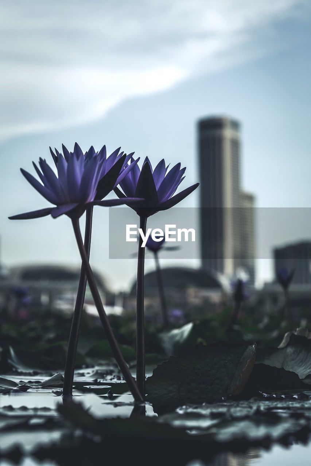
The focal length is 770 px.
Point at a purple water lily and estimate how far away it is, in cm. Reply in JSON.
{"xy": [72, 202], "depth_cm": 83.0}
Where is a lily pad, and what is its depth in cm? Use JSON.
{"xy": [201, 375], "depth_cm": 94.0}
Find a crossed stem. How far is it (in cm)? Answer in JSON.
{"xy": [103, 314], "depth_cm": 83.9}
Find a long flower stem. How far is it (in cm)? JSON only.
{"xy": [76, 314], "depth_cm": 89.9}
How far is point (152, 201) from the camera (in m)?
0.898
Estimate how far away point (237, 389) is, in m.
0.898
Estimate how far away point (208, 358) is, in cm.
95.5
